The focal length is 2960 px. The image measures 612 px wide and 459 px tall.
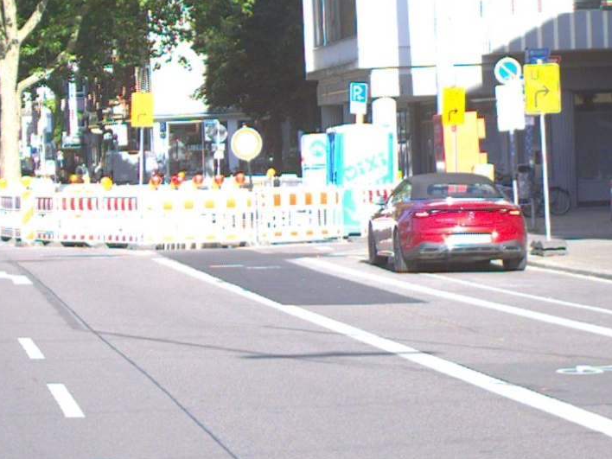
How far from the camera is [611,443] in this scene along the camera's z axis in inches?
674

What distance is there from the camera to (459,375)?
22.7m

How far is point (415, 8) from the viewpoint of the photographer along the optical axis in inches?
2898

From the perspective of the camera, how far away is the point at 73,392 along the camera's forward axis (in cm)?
2096

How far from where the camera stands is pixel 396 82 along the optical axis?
74024 mm

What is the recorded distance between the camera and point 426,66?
73666 millimetres

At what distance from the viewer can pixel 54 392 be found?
68.6 feet

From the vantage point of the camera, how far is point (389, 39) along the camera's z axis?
73486mm
